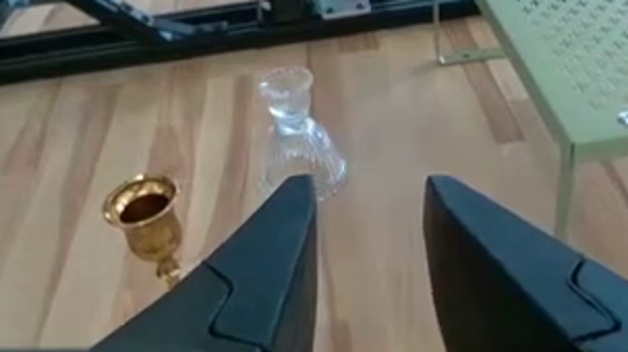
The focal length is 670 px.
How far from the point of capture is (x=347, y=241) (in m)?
0.47

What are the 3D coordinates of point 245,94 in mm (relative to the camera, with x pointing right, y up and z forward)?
(-64, 78, 630)

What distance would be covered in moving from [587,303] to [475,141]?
0.48m

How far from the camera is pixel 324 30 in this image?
0.68 m

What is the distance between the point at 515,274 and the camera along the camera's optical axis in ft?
0.24

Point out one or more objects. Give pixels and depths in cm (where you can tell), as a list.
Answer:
- short candlestick (141, 220): 28.1 cm
- glass holder (293, 135)

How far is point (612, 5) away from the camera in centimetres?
37.1

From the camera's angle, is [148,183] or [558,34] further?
[558,34]

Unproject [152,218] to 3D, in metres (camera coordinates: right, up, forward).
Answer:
(-0.066, -0.017, 0.281)

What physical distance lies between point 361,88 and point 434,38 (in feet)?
0.34

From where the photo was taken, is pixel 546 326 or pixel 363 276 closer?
pixel 546 326

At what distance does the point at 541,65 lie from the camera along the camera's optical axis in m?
0.34

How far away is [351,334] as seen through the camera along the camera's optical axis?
417 millimetres

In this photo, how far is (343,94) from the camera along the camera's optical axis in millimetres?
608

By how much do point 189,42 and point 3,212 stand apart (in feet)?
0.81

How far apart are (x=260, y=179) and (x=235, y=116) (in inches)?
3.56

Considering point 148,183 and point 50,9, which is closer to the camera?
point 148,183

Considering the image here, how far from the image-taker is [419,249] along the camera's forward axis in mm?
457
